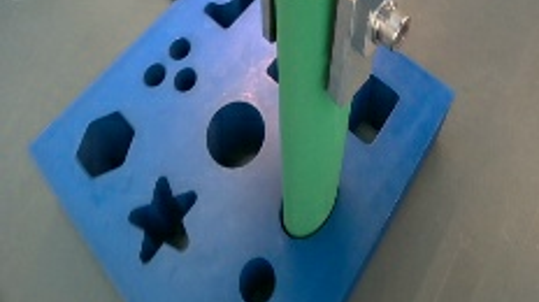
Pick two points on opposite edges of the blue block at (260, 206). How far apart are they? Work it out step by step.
True size ≈ 23.2 cm
Edges: (89, 88), (359, 274)
Size in pixels = sqrt((359 - 89)^2 + (274 - 88)^2) = 328 px
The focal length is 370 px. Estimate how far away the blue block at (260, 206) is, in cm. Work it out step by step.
Distance = focal length * true size / size in pixels = 370 * 23.2 / 328 = 26.2 cm
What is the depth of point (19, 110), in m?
0.348
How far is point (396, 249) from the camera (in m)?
0.275
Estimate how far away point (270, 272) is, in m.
0.244
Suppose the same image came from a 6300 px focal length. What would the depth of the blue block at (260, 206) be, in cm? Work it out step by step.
Distance = focal length * true size / size in pixels = 6300 * 23.2 / 328 = 445.6 cm
